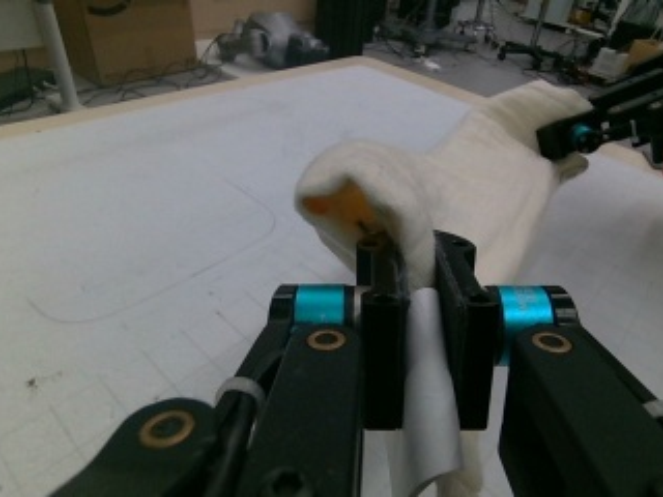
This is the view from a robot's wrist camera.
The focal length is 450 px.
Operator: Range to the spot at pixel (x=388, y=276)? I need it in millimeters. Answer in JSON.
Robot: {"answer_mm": 89}
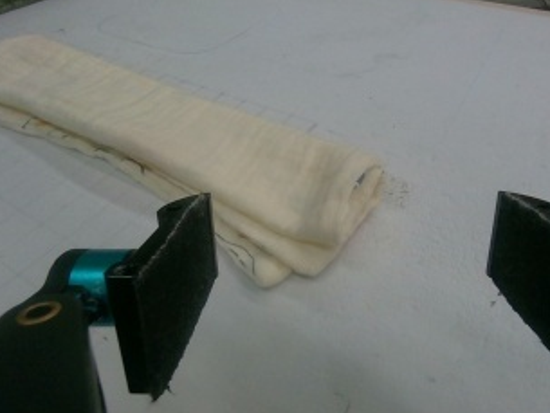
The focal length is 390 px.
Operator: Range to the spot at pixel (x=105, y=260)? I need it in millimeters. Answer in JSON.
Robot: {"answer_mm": 78}
